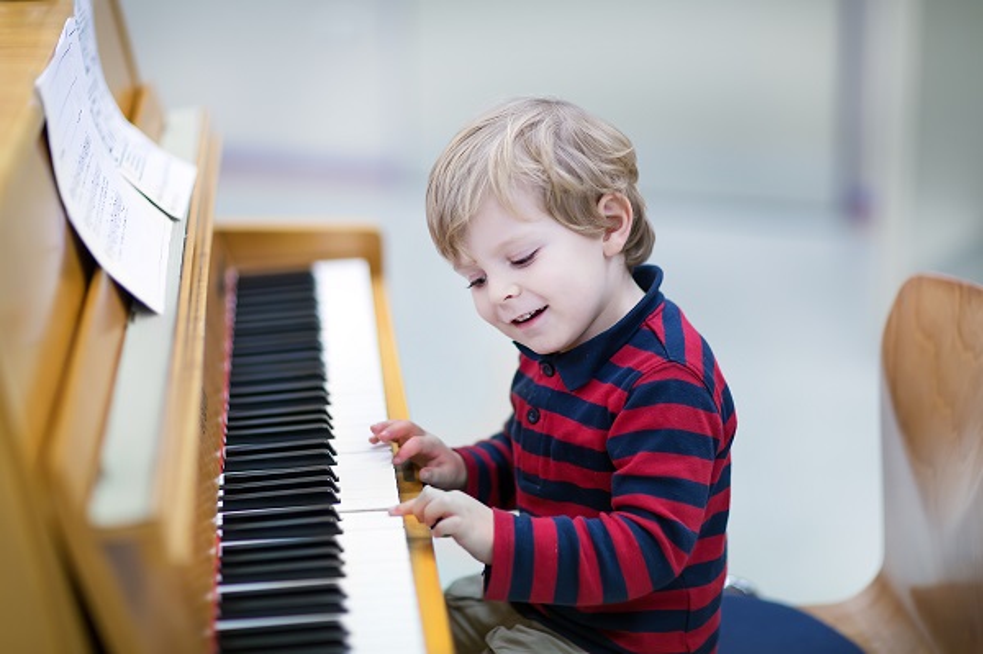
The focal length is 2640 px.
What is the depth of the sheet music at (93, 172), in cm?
200.7
